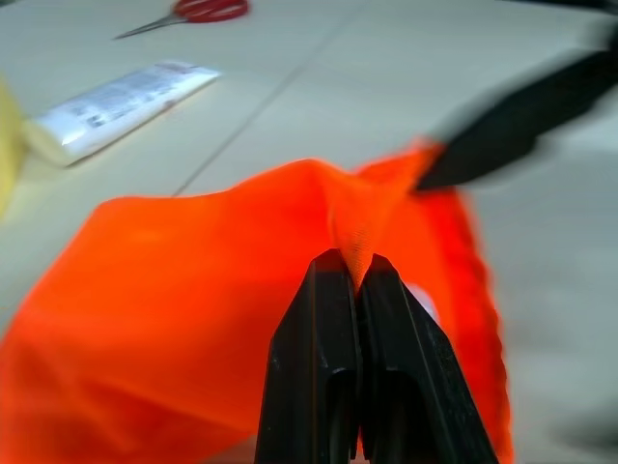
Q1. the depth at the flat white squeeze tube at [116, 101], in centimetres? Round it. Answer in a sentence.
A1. Looking through the camera, the flat white squeeze tube at [116, 101] is about 28 cm away.

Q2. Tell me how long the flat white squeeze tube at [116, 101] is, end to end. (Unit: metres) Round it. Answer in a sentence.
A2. The length of the flat white squeeze tube at [116, 101] is about 0.16 m.

